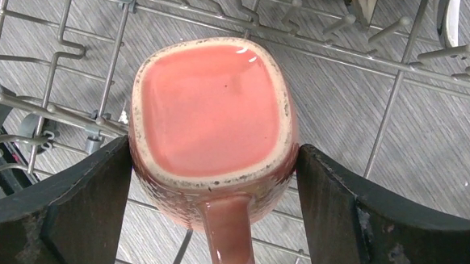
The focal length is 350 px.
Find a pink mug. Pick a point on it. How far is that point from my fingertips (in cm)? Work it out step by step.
Where the fingertips would meet: at (213, 148), depth ≈ 14.9 cm
Pink mug: at (212, 127), depth ≈ 11.2 cm
Ahead = object depth - fingertip depth = 11.2 - 14.9 = -3.7 cm
Right of the fingertips ≈ 0.1 cm
Down from the fingertips ≈ -1.1 cm
Straight-line distance = sqrt(ahead^2 + right^2 + down^2) = sqrt((-3.7)^2 + 0.1^2 + (-1.1)^2) = 3.9 cm
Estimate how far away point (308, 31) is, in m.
0.274
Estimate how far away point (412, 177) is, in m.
0.278
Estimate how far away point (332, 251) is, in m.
0.101
